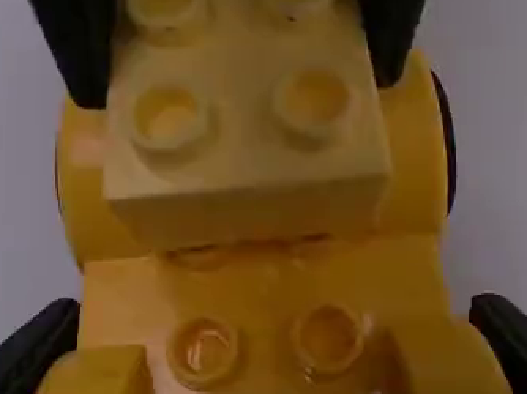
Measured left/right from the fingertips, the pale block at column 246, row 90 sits 0.5 centimeters to the left.
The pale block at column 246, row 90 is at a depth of 7.4 centimeters.
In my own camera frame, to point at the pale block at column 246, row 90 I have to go up.
